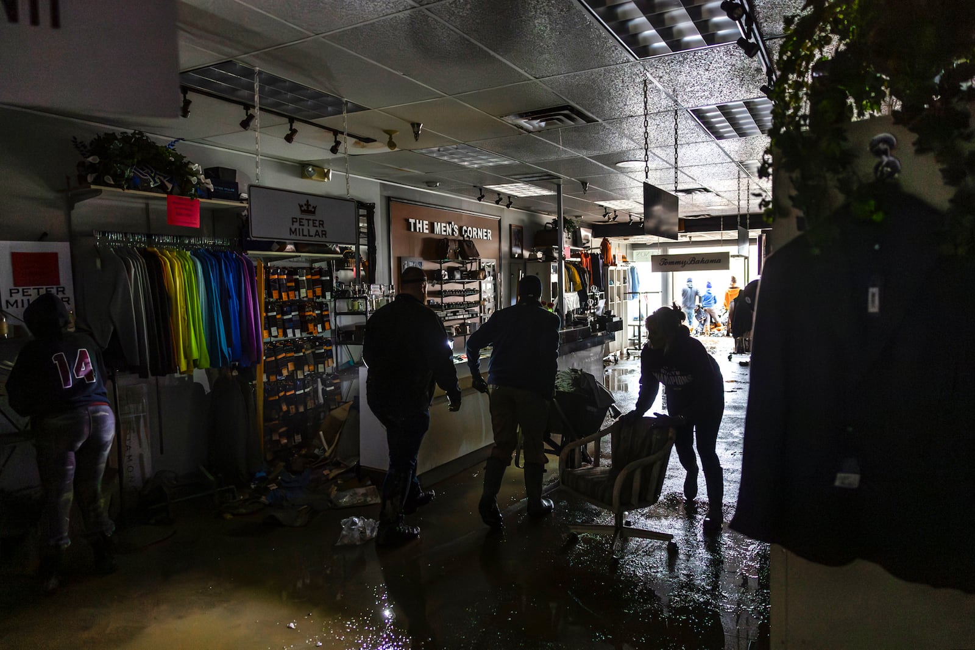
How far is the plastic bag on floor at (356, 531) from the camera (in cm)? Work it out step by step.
Endpoints: (340, 531), (377, 531)
Actual span ≈ 25.1 cm
Span in the image = 377 − 340 = 37 px
Focal length ≈ 600 px
Depth = focal length × actual span ÷ span in the image = 600 × 25.1 ÷ 37 = 407.0 cm
